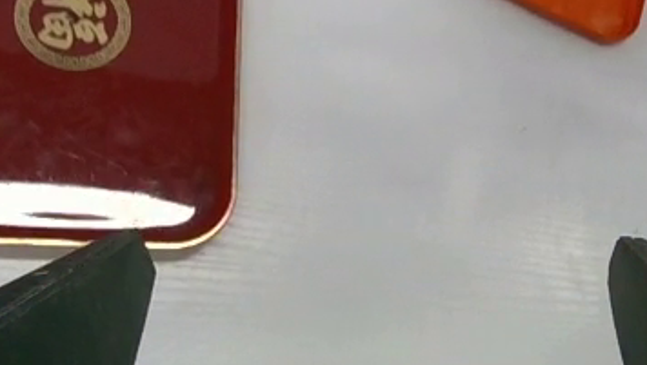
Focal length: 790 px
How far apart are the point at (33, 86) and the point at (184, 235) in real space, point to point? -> ~0.104m
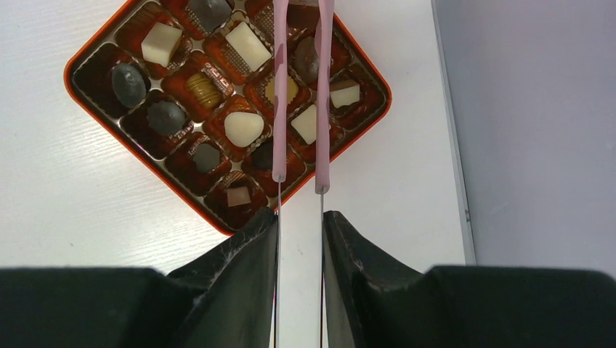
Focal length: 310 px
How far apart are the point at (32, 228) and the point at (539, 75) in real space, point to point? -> ~0.465m
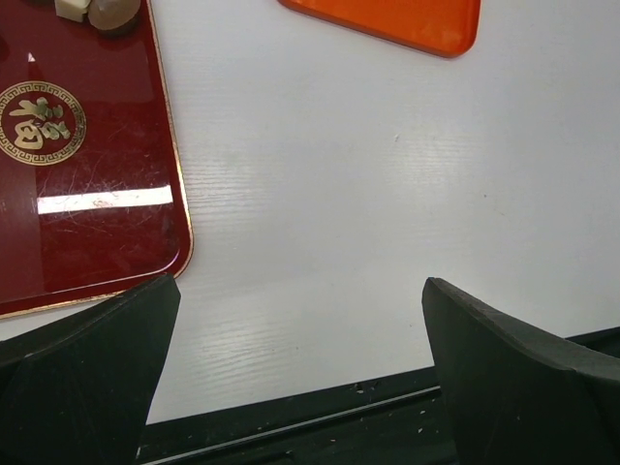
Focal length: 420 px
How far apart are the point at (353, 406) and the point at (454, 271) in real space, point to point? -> ~0.142m
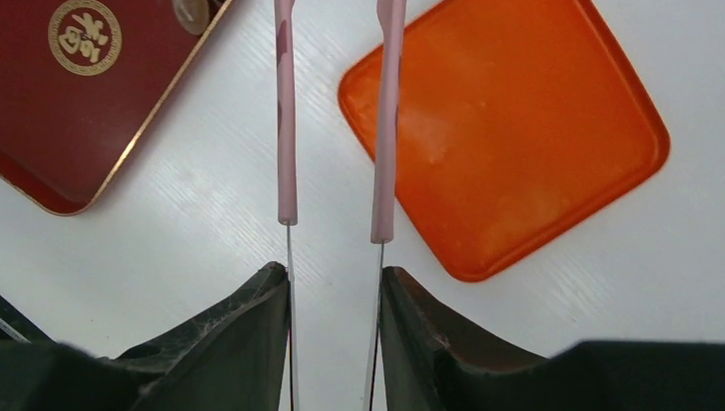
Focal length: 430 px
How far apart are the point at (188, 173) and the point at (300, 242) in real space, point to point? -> ~0.101m
